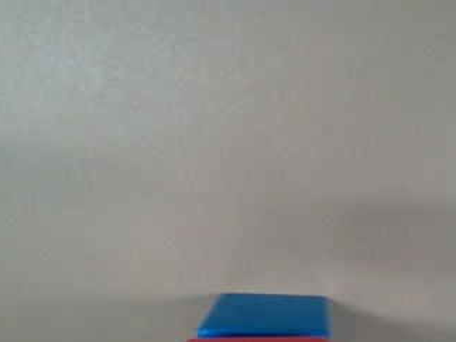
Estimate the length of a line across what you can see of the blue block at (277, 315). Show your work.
Real span ≈ 4.7 cm
Endpoints: (206, 315), (328, 315)
Span in pixels = 328 - 206 = 122 px
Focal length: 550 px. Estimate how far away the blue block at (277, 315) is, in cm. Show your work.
Depth = focal length · real span / span in pixels = 550 · 4.7 / 122 = 21.2 cm
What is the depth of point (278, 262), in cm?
24.1
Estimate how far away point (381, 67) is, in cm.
22.5
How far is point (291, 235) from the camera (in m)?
0.239
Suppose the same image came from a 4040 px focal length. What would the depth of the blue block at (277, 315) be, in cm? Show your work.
Depth = focal length · real span / span in pixels = 4040 · 4.7 / 122 = 155.6 cm
